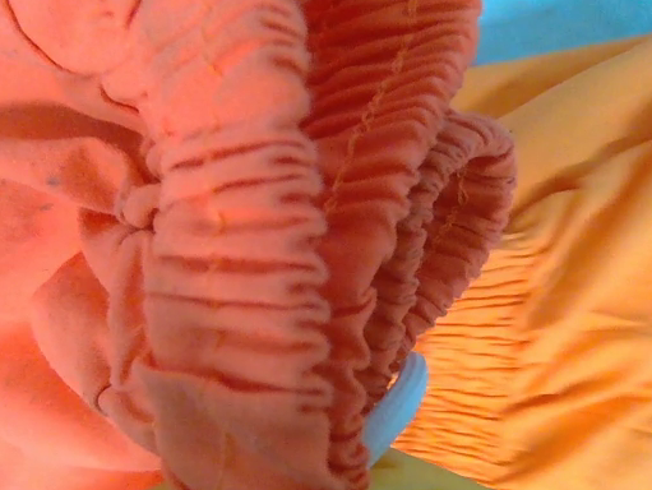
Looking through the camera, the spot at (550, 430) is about 0.22 meters away.
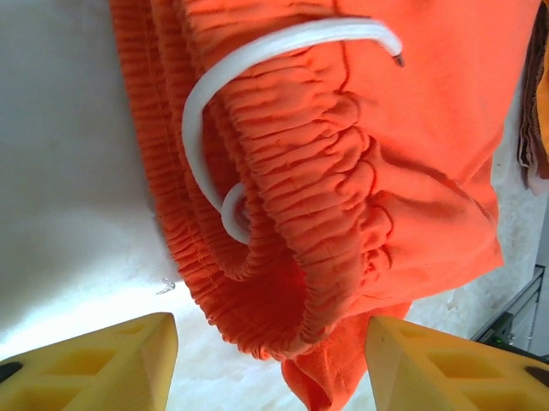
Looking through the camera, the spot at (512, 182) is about 0.41 meters away.
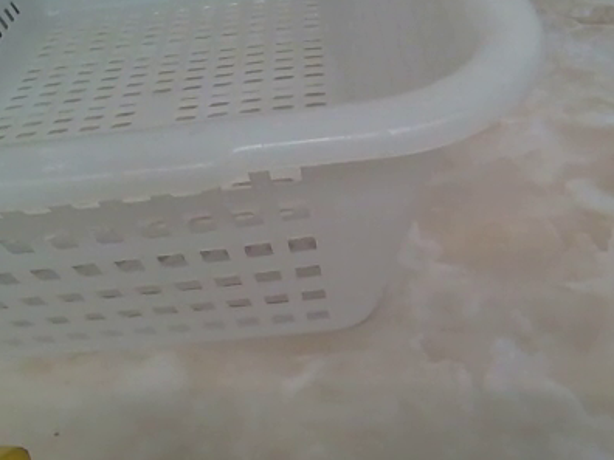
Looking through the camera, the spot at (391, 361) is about 0.19 meters away.
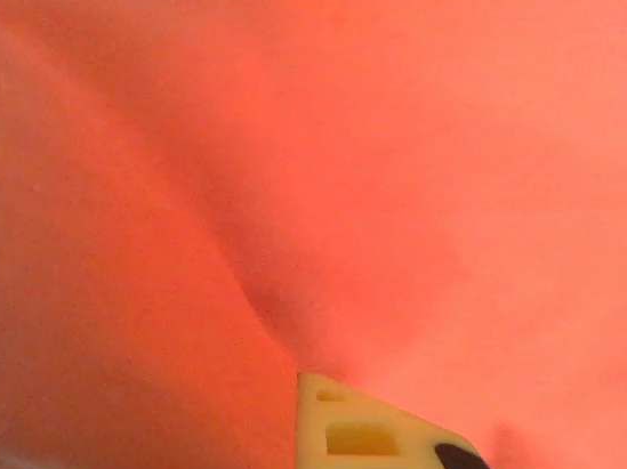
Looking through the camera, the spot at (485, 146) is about 0.13 meters away.
